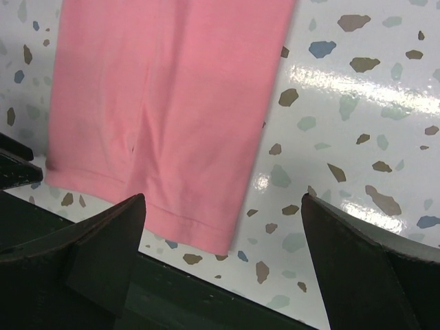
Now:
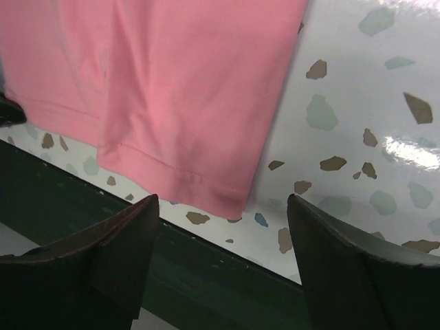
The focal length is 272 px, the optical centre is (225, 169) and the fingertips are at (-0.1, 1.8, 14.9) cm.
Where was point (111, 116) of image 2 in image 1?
[133, 178]
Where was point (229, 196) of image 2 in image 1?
[219, 236]
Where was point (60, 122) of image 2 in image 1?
[87, 183]
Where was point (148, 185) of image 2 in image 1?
[156, 230]
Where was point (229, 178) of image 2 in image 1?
[219, 222]
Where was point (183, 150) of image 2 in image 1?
[185, 203]
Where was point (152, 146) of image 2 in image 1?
[161, 200]
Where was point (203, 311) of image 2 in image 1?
out of view
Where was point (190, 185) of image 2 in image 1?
[189, 229]
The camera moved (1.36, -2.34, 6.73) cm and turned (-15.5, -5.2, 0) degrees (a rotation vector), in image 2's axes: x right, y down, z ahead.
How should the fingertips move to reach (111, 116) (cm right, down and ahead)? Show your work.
Same point in image 1: (133, 178)
Lens distortion: small
Corrected for the turn = (133, 178) rotated by (15.5, 5.2, 0) degrees = (158, 104)
Disparity in x = 158 − 111 = 47 px
Pixels from centre = 158 − 225 = -67 px
Depth = (focal length × move right − pixels from centre × move ahead) / disparity = (272 × 1.36 − (-67) × 6.73) / 47 = (369.92 − (-450.91)) / 47 = 820.83 / 47 = 17.5 cm
Right of the camera = (x − centre x) × depth / focal length = (111 − 225) × 17.5 / 272 = -7.3 cm
Down from the camera = (y − centre y) × depth / focal length = (116 − 169) × 17.5 / 272 = -3.4 cm
From the fingertips = (right, down, depth) − fingertips = (-7.3, -3.4, 17.5) − (-0.1, 1.8, 14.9) = (-7.2, -5.2, 2.6) cm
Between the fingers? no
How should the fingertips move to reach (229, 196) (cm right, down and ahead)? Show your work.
Same point in image 1: (219, 236)
Lens distortion: small
Corrected for the turn = (219, 236) rotated by (15.5, 5.2, 0) degrees = (244, 161)
Disparity in y = 161 − 196 = -35 px
Pixels from centre = 161 − 169 = -8 px
Depth = (focal length × move down − pixels from centre × move ahead) / disparity = (272 × (-2.34) − (-8) × 6.73) / (-35) = (-636.48 − (-53.84)) / (-35) = -582.64 / (-35) = 16.6 cm
Right of the camera = (x − centre x) × depth / focal length = (229 − 225) × 16.6 / 272 = 0.2 cm
Down from the camera = (y − centre y) × depth / focal length = (196 − 169) × 16.6 / 272 = 1.6 cm
From the fingertips = (right, down, depth) − fingertips = (0.2, 1.6, 16.6) − (-0.1, 1.8, 14.9) = (0.3, -0.2, 1.7) cm
Between the fingers? maybe
